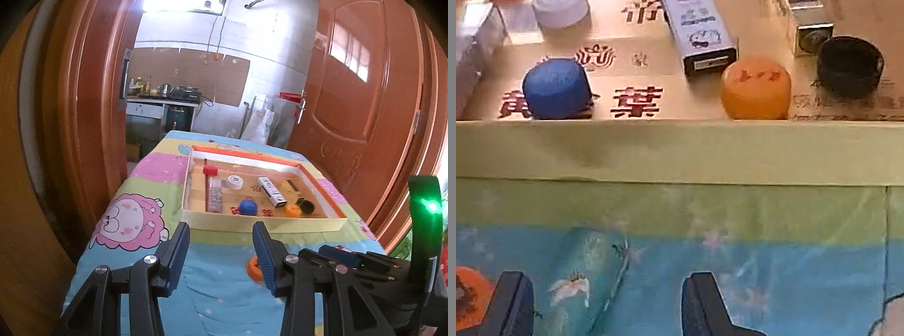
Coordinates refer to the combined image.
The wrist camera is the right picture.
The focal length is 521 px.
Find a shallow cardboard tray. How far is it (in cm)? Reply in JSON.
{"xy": [664, 150], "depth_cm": 18.0}
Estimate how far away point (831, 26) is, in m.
0.215
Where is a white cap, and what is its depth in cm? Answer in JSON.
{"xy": [560, 7], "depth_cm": 26.5}
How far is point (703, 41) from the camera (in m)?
0.228
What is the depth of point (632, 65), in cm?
24.3
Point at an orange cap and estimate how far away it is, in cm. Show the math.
Location: (756, 91)
Edge pixels: (721, 87), (791, 87)
Size in pixels = 791 - 721 = 70 px
Actual size ≈ 2.9 cm
Distance from the camera = focal length × actual size / size in pixels = 521 × 2.9 / 70 = 21.6 cm
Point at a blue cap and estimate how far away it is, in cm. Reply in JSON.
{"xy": [556, 88], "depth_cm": 22.4}
